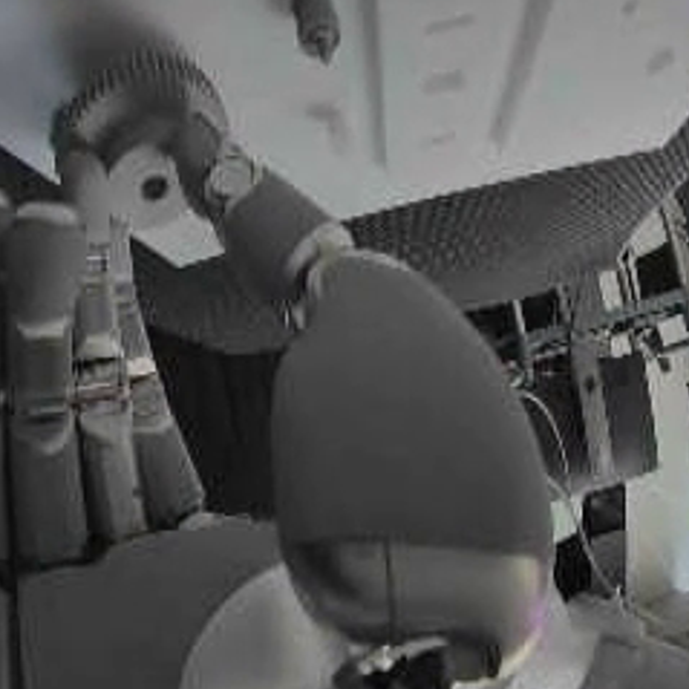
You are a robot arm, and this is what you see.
Which is further into the scene, the small peg at (315, 21) or point (364, 209)?
point (364, 209)
How far away does point (38, 30) sit from the point where this was shot? I need it in m. Number only.
0.077
Quick one: depth of point (430, 258)? I need it in m. Number only.
0.390
